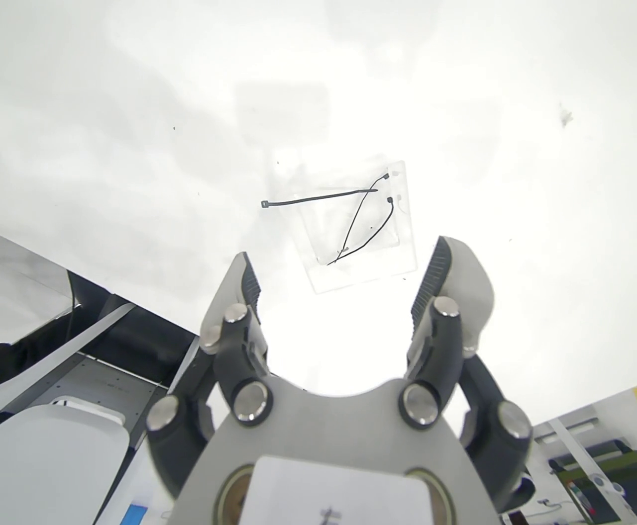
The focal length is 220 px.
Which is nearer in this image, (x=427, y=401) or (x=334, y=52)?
(x=427, y=401)

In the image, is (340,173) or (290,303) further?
(290,303)

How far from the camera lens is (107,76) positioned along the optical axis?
154 mm

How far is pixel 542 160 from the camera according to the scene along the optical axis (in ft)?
0.616

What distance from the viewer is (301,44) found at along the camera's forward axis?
0.488 feet

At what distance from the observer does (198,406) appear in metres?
0.066

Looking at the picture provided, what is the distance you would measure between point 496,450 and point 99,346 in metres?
0.864

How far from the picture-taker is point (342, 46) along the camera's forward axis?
150 millimetres

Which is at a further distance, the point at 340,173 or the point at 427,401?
the point at 340,173

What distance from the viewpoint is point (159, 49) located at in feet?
0.486

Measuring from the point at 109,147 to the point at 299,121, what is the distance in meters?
0.152

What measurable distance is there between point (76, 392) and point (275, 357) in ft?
1.781

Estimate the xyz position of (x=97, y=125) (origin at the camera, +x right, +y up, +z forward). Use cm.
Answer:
(-18.1, 9.1, 16.7)

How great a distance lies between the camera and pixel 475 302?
7.5 cm

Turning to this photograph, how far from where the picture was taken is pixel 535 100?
16.7cm

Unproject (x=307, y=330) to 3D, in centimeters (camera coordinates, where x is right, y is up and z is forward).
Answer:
(-3.7, -10.6, 27.7)

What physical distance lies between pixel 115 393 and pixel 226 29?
0.786 meters
